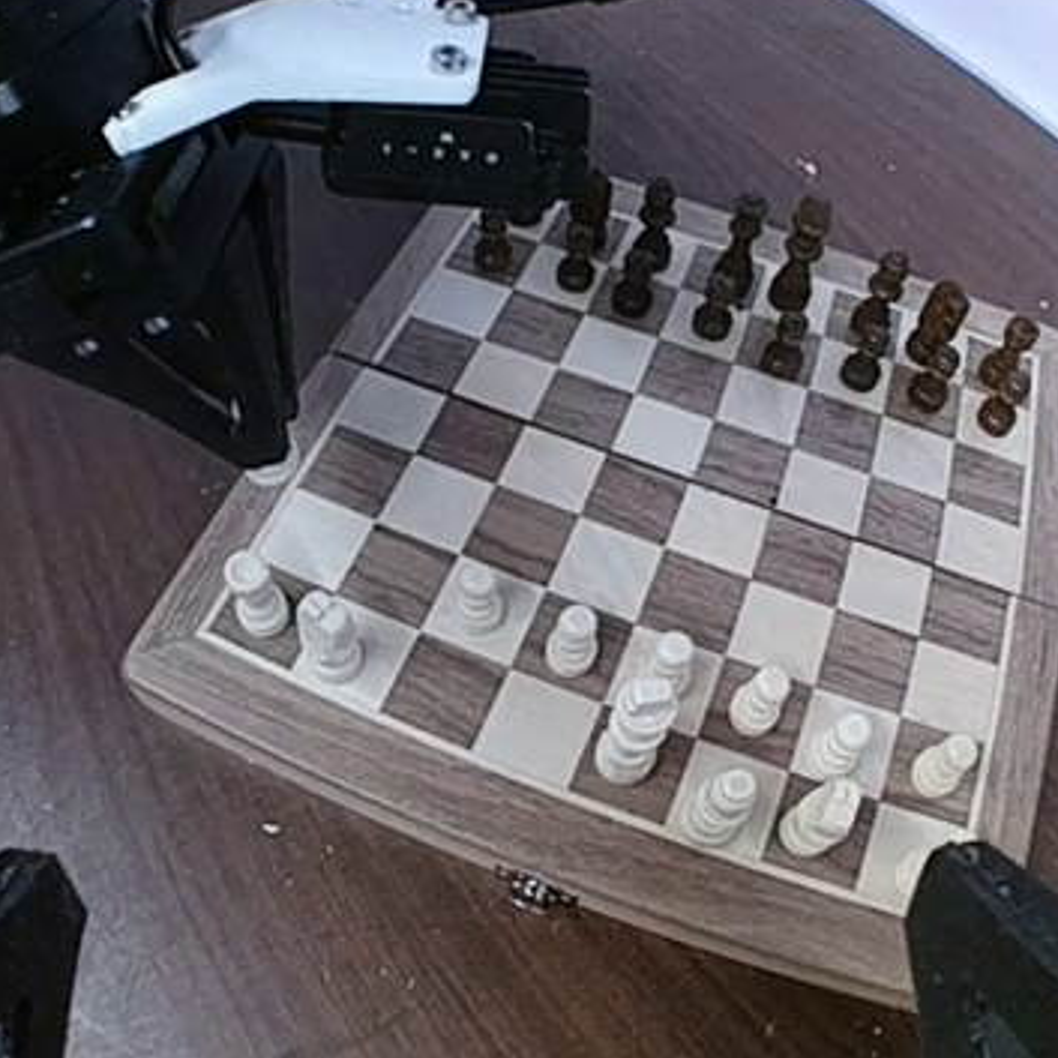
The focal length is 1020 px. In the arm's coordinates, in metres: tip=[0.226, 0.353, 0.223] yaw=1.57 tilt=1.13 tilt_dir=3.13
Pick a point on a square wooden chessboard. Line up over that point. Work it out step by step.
Square wooden chessboard: at (840, 537)
Going straight down, the gripper lands at: (483, 1048)
Error right in the picture ≈ 0.125 m
Error up in the picture ≈ 0.157 m
Picture right, in the arm's axes = (cos(yaw), sin(yaw)) = (cos(1.57), sin(1.57)) = (0.001, 1.000)
Picture up, in the arm's axes = (-sin(yaw), cos(yaw)) = (-1.000, 0.001)
Move = error right × picture right + error up × picture up = 0.125 × (0.001, 1.000) + 0.157 × (-1.000, 0.001) = (-0.157, 0.125) m
Target = tip + move = (0.226, 0.353) + (-0.157, 0.125) = (0.069, 0.478) m
Length of the move = √((-0.157)² + 0.125²) = 0.201 m
Lined up already (within 0.02 m)? 0.201 ≥ 0.02, so no
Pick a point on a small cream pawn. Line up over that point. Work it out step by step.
Small cream pawn: at (720, 807)
Going straight down, the gripper lands at: (483, 1048)
Error right in the picture ≈ 0.062 m
Error up in the picture ≈ 0.057 m
Picture right, in the arm's axes = (cos(yaw), sin(yaw)) = (cos(1.57), sin(1.57)) = (0.001, 1.000)
Picture up, in the arm's axes = (-sin(yaw), cos(yaw)) = (-1.000, 0.001)
Move = error right × picture right + error up × picture up = 0.062 × (0.001, 1.000) + 0.057 × (-1.000, 0.001) = (-0.057, 0.062) m
Target = tip + move = (0.226, 0.353) + (-0.057, 0.062) = (0.169, 0.415) m
Length of the move = √((-0.057)² + 0.062²) = 0.084 m
Lined up already (within 0.02 m)? 0.084 ≥ 0.02, so no
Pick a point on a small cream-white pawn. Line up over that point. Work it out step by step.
Small cream-white pawn: at (948, 762)
Going straight down, the gripper lands at: (483, 1048)
Error right in the picture ≈ 0.136 m
Error up in the picture ≈ 0.067 m
Picture right, in the arm's axes = (cos(yaw), sin(yaw)) = (cos(1.57), sin(1.57)) = (0.001, 1.000)
Picture up, in the arm's axes = (-sin(yaw), cos(yaw)) = (-1.000, 0.001)
Move = error right × picture right + error up × picture up = 0.136 × (0.001, 1.000) + 0.067 × (-1.000, 0.001) = (-0.067, 0.136) m
Target = tip + move = (0.226, 0.353) + (-0.067, 0.136) = (0.159, 0.489) m
Length of the move = √((-0.067)² + 0.136²) = 0.152 m
Lined up already (within 0.02 m)? 0.152 ≥ 0.02, so no
